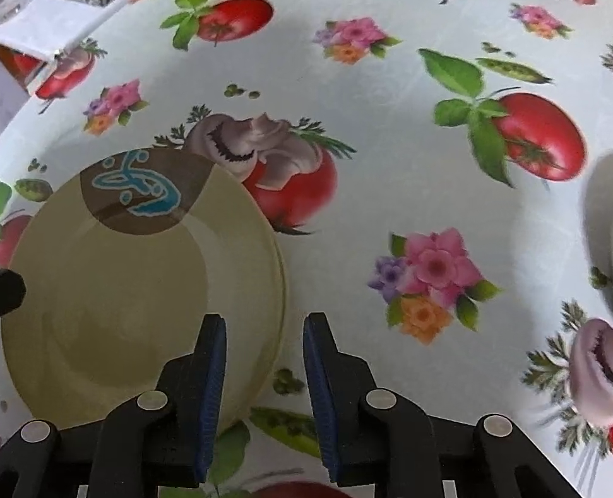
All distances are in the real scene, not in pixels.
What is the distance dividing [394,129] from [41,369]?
8.70 inches

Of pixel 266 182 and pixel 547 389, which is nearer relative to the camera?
pixel 547 389

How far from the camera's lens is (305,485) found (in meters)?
0.14

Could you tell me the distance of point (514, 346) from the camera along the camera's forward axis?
0.16 meters

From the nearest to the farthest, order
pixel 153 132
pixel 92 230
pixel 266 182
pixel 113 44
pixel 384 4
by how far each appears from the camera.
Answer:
pixel 92 230 < pixel 266 182 < pixel 153 132 < pixel 384 4 < pixel 113 44

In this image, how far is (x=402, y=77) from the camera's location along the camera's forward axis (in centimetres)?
22.2

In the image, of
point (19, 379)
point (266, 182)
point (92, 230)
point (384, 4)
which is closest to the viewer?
point (19, 379)

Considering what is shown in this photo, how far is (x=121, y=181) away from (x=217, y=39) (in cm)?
15.3

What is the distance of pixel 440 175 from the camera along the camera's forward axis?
0.633 ft

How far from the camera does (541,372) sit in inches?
5.87

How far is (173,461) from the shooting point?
0.207 feet

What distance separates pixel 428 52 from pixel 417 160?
0.306 ft

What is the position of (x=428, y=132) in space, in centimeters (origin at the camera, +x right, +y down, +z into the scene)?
(7.0, -6.4, 20.4)

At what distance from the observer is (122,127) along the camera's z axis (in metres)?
0.23

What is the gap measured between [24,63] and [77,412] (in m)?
0.93

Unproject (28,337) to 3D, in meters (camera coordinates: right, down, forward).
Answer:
(-0.128, 0.044, 0.144)

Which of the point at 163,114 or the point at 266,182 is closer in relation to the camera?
the point at 266,182

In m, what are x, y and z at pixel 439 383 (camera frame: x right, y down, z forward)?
(0.059, 0.058, 0.155)

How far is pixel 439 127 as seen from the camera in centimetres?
20.5

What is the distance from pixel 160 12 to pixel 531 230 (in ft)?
1.12

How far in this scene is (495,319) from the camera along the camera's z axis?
0.532 ft

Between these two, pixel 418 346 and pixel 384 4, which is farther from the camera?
pixel 384 4

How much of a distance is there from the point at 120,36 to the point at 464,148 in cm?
30.1
